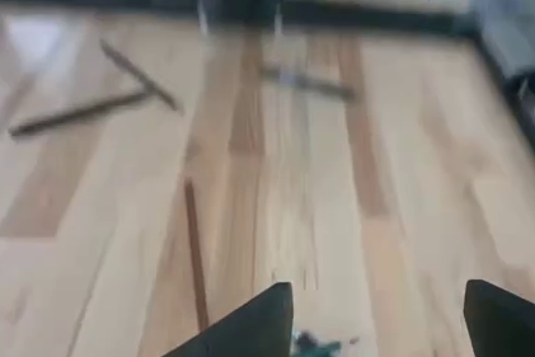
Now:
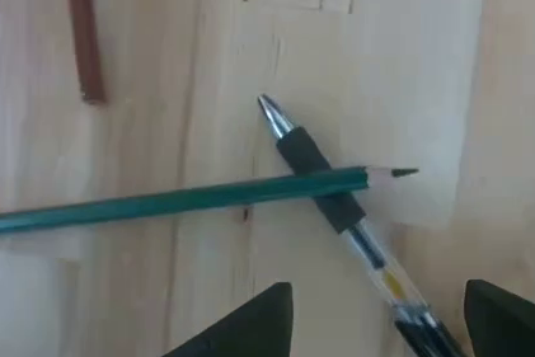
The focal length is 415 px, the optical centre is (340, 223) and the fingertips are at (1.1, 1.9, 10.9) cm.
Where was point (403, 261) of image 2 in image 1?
out of view
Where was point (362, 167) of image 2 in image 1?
[336, 340]
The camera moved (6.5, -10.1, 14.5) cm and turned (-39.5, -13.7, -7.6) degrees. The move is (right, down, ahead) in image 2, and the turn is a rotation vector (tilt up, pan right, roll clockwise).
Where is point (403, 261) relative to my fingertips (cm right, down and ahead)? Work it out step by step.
In image 1: out of view, so can't triangulate
Depth by eye ≈ 14.6 cm
Right of the camera = (x - centre x) · depth / focal length = (403 - 340) · 14.6 / 415 = 2.2 cm
Down from the camera = (y - centre y) · depth / focal length = (261 - 223) · 14.6 / 415 = 1.3 cm
Offset = (right, down, depth) - fingertips = (2.2, 1.3, 14.6) - (1.1, 1.9, 10.9) = (1.1, -0.6, 3.7) cm
Between the fingers? no
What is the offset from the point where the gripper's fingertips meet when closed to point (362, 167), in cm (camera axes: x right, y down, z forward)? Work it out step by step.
In image 1: (336, 340)
Lens distortion: small
Without the rotation = (336, 340) rotated by (39.5, 13.7, 7.6) degrees = (447, 45)
Shift in y = 45 - 167 = -122 px
Pixels from centre = 45 - 223 = -178 px
Depth = (focal length · move down - pixels from centre · move ahead) / shift = (415 · (-10.1) - (-178) · 14.5) / (-122) = (-4191.5 - (-2581)) / (-122) = -1610.5 / (-122) = 13.2 cm
Right of the camera = (x - centre x) · depth / focal length = (362 - 340) · 13.2 / 415 = 0.7 cm
Down from the camera = (y - centre y) · depth / focal length = (167 - 223) · 13.2 / 415 = -1.8 cm
Offset = (right, down, depth) - fingertips = (0.7, -1.8, 13.2) - (1.1, 1.9, 10.9) = (-0.4, -3.7, 2.3) cm
Between the fingers? no
